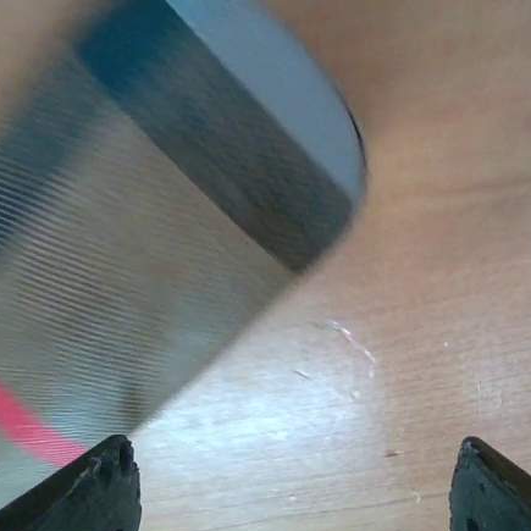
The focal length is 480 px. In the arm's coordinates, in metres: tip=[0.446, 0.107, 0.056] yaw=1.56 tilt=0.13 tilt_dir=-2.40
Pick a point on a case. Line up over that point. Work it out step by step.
Case: at (103, 269)
Spot straight below the gripper: (307, 354)
Offset right in the image ≈ -0.053 m
Offset up in the image ≈ 0.025 m
Image right, in the arm's axes = (cos(yaw), sin(yaw)) = (cos(1.56), sin(1.56)) = (0.011, 1.000)
Image up, in the arm's axes = (-sin(yaw), cos(yaw)) = (-1.000, 0.011)
Move = offset right × image right + offset up × image up = -0.053 × (0.011, 1.000) + 0.025 × (-1.000, 0.011) = (-0.026, -0.053) m
New position = tip + move = (0.446, 0.107) + (-0.026, -0.053) = (0.420, 0.054) m
Length of the move = √((-0.026)² + (-0.053)²) = 0.059 m
Lined up before moving (within 0.02 m)? 0.059 ≥ 0.02, so no
